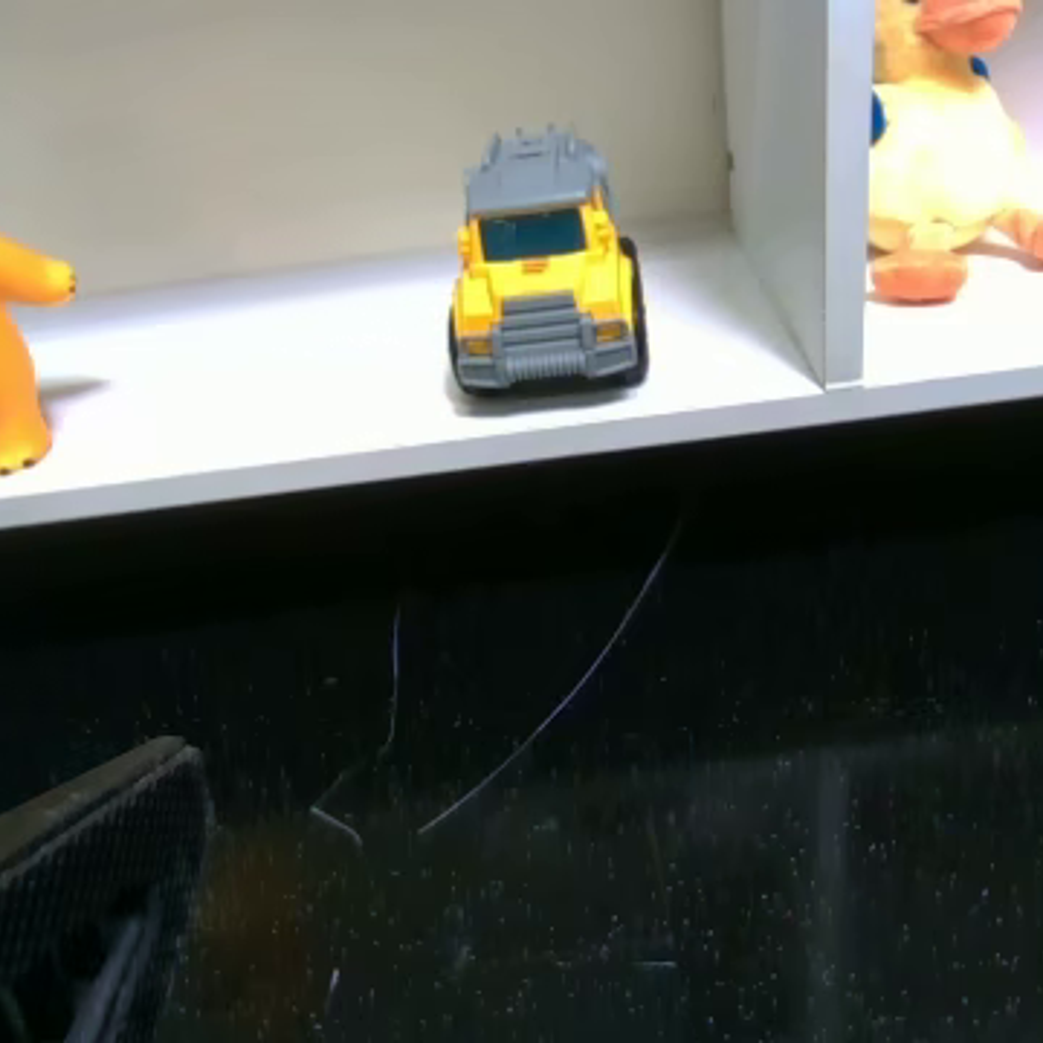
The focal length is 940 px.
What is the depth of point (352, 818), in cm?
29.8
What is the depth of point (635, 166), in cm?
44.3
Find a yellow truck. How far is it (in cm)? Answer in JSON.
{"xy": [546, 323], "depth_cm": 28.4}
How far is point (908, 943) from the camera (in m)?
0.24
